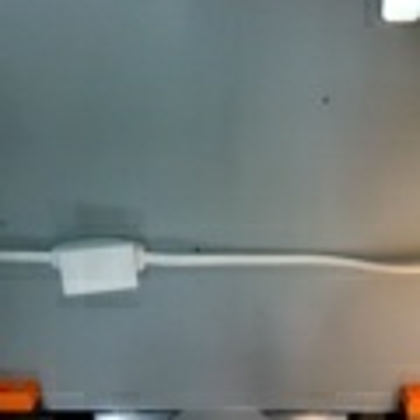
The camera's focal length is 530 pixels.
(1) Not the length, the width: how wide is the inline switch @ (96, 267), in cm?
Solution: Maybe 3.3 cm.
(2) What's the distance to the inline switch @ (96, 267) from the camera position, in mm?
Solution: Approximately 323 mm.
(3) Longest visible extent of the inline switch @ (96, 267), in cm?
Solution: 5.0 cm or so.
